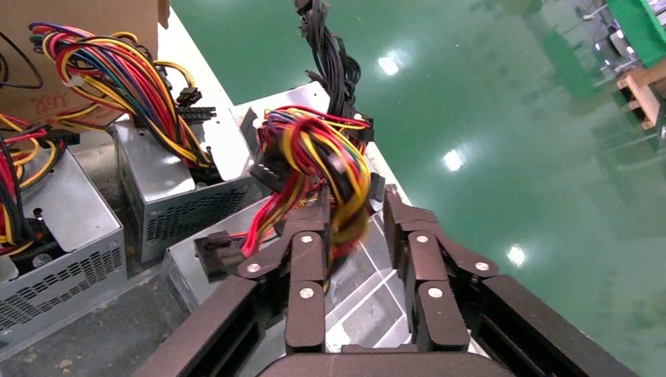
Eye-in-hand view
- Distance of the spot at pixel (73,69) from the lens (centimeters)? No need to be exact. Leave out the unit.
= 20
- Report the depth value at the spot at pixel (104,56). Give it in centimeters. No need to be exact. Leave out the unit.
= 20
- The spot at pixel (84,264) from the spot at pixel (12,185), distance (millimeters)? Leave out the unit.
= 78
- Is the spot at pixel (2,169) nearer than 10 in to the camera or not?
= yes
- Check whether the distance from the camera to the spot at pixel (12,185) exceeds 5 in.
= yes
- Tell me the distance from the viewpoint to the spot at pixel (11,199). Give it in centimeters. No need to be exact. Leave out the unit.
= 16
